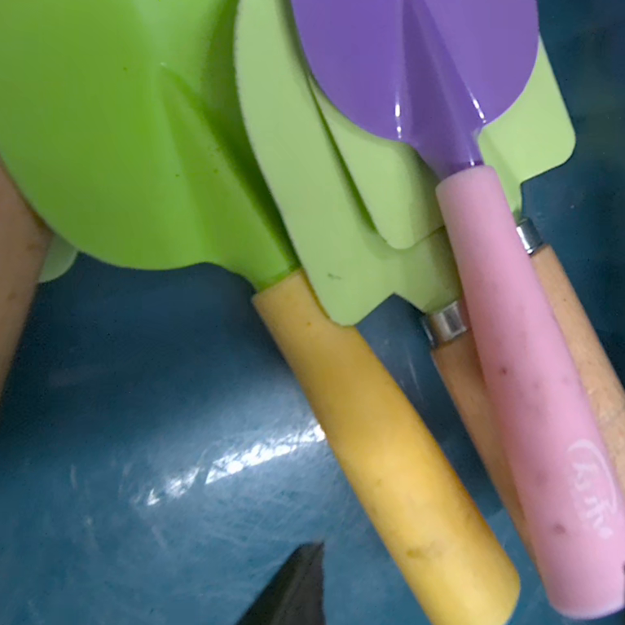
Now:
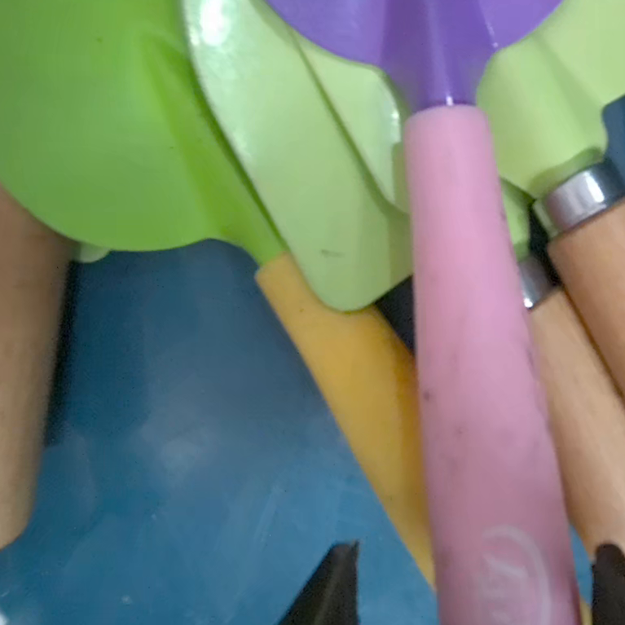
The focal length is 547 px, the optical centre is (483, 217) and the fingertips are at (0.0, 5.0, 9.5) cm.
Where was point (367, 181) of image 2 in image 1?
[364, 221]
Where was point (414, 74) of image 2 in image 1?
[438, 142]
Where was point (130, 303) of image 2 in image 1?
[76, 331]
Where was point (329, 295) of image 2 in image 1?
[333, 311]
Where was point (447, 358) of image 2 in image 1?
[517, 336]
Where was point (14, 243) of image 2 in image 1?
[17, 250]
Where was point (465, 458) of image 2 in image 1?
[544, 402]
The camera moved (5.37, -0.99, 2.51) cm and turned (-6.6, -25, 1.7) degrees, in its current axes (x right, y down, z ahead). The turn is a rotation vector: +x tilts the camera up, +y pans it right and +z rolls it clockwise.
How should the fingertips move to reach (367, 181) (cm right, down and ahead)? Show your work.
Match in image 1: (364, 221)
Lens distortion: small
With the camera's turn undone = (364, 221) rotated by (6.6, 25, -1.7) degrees = (606, 157)
Parallax in x = 606 - 367 = 239 px
Pixels from centre = 606 - 483 = 123 px
Depth = (focal length * move right - pixels from centre * move ahead) / parallax = (547 * 5.37 - 123 * 2.51) / 239 = (2937.39 - 308.73) / 239 = 2628.66 / 239 = 11.0 cm
Right of the camera = (x - centre x) * depth / focal length = (367 - 483) * 11.0 / 547 = -2.3 cm
Down from the camera = (y - centre y) * depth / focal length = (181 - 217) * 11.0 / 547 = -0.7 cm
From the fingertips = (right, down, depth) - fingertips = (-2.3, -0.7, 11.0) - (0.0, 5.0, 9.5) = (-2.3, -5.7, 1.5) cm
Would closing now pinch that exact spot? no
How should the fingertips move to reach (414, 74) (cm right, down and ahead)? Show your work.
Match in image 1: (438, 142)
Lens distortion: small
With the camera's turn undone = (438, 142) rotated by (6.6, 25, -1.7) degrees = (684, 66)
Parallax in x = 684 - 414 = 270 px
Pixels from centre = 684 - 483 = 201 px
Depth = (focal length * move right - pixels from centre * move ahead) / parallax = (547 * 5.37 - 201 * 2.51) / 270 = (2937.39 - 504.51) / 270 = 2432.88 / 270 = 9.0 cm
Right of the camera ~ -1.1 cm
Down from the camera ~ -2.2 cm
From the fingertips = (right, down, depth) - fingertips = (-1.1, -2.2, 9.0) - (0.0, 5.0, 9.5) = (-1.1, -7.2, -0.5) cm
Would closing now pinch that exact spot? no
